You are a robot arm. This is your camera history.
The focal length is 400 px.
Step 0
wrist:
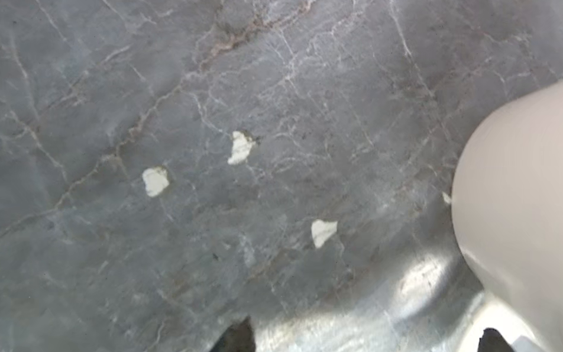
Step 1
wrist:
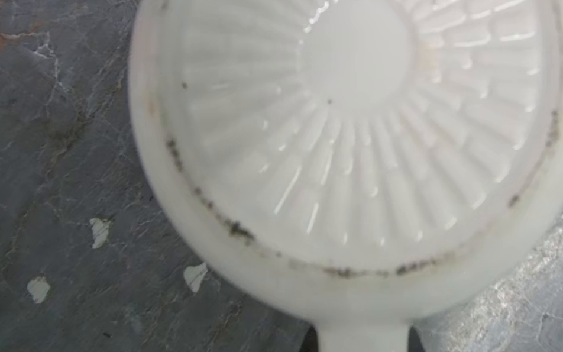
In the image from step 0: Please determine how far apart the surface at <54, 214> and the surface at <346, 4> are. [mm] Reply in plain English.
The Euclidean distance from the surface at <54, 214> to the surface at <346, 4> measures 119 millimeters.
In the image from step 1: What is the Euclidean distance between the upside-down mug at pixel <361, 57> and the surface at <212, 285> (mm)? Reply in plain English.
As the crow flies, the upside-down mug at pixel <361, 57> to the surface at <212, 285> is 116 millimeters.
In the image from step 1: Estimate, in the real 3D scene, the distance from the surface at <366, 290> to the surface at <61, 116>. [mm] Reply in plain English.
The vector from the surface at <366, 290> to the surface at <61, 116> has a length of 155 millimeters.
